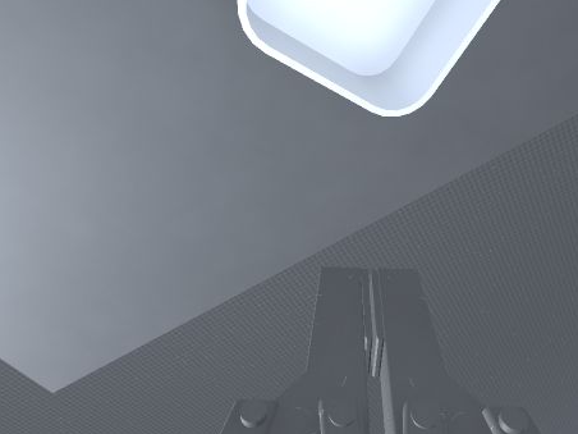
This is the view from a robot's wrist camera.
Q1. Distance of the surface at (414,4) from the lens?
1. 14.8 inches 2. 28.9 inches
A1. 1.

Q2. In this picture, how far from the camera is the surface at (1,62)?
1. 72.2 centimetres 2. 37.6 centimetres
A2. 2.

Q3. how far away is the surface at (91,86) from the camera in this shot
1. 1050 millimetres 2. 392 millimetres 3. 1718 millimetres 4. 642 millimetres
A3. 2.

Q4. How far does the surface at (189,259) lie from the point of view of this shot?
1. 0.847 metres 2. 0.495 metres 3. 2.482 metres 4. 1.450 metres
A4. 2.

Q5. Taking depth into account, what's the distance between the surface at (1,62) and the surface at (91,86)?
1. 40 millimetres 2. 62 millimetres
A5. 2.

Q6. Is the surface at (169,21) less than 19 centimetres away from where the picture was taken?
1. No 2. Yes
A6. 1.

